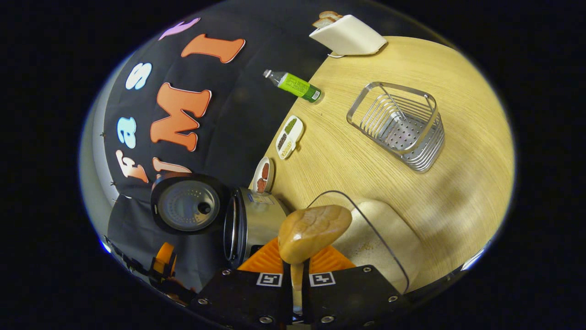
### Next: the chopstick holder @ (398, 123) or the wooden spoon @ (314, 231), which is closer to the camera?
the wooden spoon

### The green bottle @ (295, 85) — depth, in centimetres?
35.7 centimetres

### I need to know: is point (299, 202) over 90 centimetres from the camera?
nope

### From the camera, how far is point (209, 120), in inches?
22.4 inches

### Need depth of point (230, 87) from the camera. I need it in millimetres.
497 millimetres

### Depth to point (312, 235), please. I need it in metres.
0.078 metres

